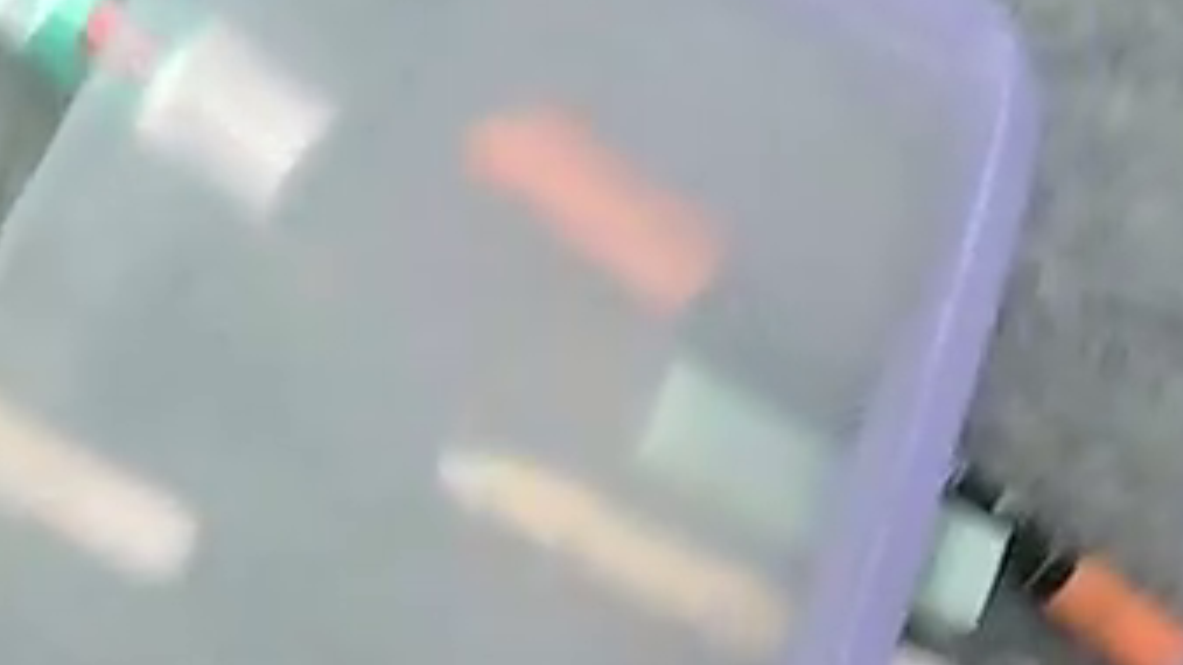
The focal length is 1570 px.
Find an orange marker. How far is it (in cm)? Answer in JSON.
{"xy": [628, 225], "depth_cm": 25.3}
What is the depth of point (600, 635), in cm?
23.5
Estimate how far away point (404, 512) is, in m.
0.23
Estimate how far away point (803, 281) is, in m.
0.26
